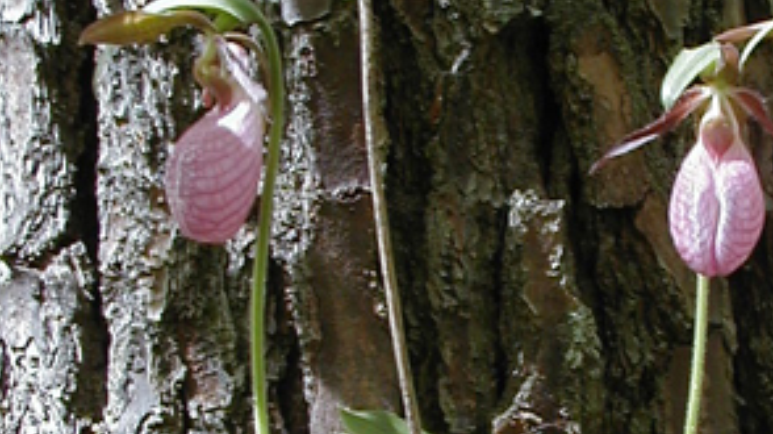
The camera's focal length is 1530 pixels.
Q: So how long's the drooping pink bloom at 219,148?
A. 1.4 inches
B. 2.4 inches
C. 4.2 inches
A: B
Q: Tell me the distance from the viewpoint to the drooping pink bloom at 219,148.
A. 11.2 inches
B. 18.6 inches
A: B
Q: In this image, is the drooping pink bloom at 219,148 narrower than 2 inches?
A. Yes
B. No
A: A
